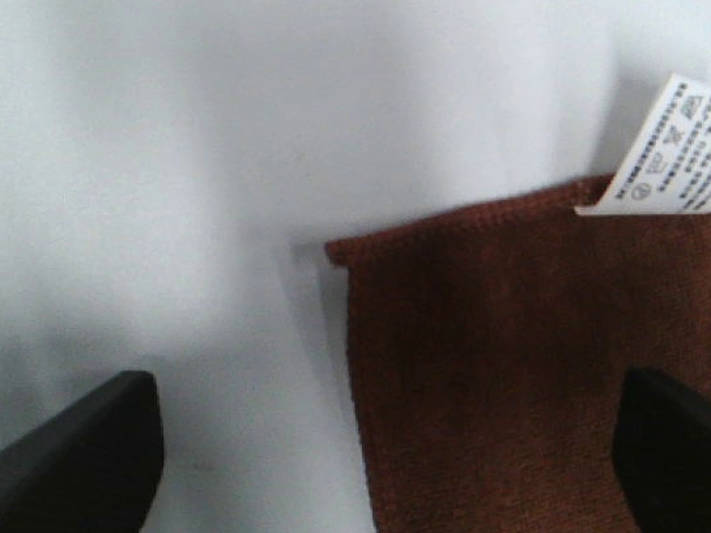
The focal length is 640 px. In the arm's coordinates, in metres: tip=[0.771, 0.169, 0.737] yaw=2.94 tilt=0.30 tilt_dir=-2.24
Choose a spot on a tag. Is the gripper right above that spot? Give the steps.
Tag: pixel (678, 148)
Where the gripper would land: (380, 400)
Error right in the picture ≈ 0.057 m
Error up in the picture ≈ 0.051 m
Picture right, in the arm's axes = (cos(yaw), sin(yaw)) = (cos(2.94), sin(2.94)) = (-0.980, 0.200)
Picture up, in the arm's axes = (-sin(yaw), cos(yaw)) = (-0.200, -0.980)
Move = error right × picture right + error up × picture up = 0.057 × (-0.980, 0.200) + 0.051 × (-0.200, -0.980) = (-0.066, -0.039) m
New position = tip + move = (0.771, 0.169) + (-0.066, -0.039) = (0.705, 0.130) m
Length of the move = √((-0.066)² + (-0.039)²) = 0.077 m
Lined up (within 0.02 m)? 0.077 ≥ 0.02, so no
